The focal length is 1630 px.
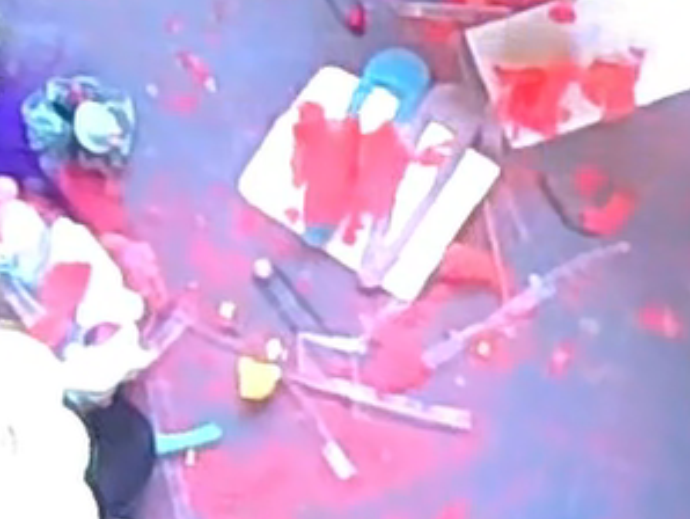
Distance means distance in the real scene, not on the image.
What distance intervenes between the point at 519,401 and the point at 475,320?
33 mm

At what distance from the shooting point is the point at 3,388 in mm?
544

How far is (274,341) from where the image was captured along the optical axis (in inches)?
23.42

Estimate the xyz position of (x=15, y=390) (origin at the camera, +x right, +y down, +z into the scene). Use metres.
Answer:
(-0.110, 0.043, 0.545)

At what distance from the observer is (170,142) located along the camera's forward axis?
61.6cm

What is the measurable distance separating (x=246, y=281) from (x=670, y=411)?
0.161 meters

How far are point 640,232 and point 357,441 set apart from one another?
133mm

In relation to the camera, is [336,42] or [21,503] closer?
[21,503]

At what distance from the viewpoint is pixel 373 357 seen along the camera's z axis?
0.595 m

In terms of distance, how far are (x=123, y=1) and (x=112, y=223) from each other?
0.305 ft

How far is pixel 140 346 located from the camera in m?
0.586

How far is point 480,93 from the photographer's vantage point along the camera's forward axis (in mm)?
621

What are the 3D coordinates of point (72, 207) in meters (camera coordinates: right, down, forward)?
(-0.101, -0.019, 0.601)

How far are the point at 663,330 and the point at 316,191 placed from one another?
13.8 cm

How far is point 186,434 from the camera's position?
58.6 cm

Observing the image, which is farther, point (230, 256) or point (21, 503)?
point (230, 256)

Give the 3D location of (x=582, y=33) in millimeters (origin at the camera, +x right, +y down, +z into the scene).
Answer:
(93, -88, 633)

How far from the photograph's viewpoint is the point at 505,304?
23.80 inches

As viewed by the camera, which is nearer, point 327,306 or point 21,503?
point 21,503

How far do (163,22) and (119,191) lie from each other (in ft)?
0.242

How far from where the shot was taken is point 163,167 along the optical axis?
613mm
